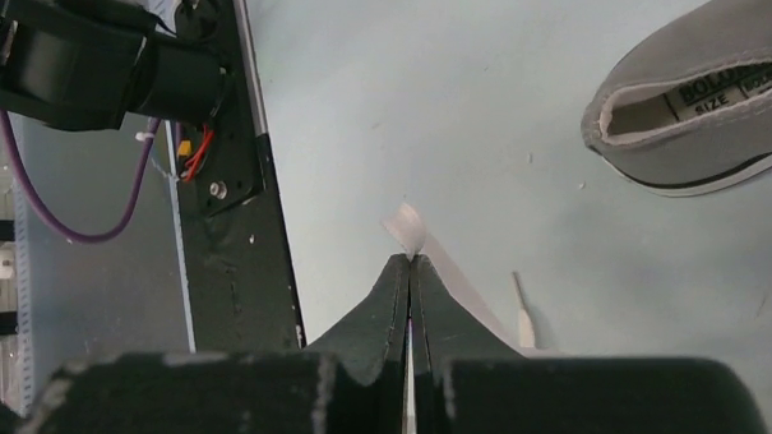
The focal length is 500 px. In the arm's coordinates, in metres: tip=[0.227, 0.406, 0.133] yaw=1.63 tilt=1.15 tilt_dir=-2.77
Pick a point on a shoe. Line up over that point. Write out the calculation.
Shoe: at (707, 105)
Spot straight below the gripper: (549, 272)
Offset right in the picture ~ 0.077 m
Offset up in the picture ~ 0.049 m
Picture right, in the arm's axes = (cos(yaw), sin(yaw)) = (cos(1.63), sin(1.63)) = (-0.059, 0.998)
Picture up, in the arm's axes = (-sin(yaw), cos(yaw)) = (-0.998, -0.059)
Move = offset right * picture right + offset up * picture up = 0.077 * (-0.059, 0.998) + 0.049 * (-0.998, -0.059) = (-0.053, 0.074) m
New position = tip + move = (0.227, 0.406) + (-0.053, 0.074) = (0.174, 0.480) m
Length of the move = sqrt((-0.053)**2 + 0.074**2) = 0.091 m
Already lined up (within 0.02 m)? 0.091 >= 0.02, so no
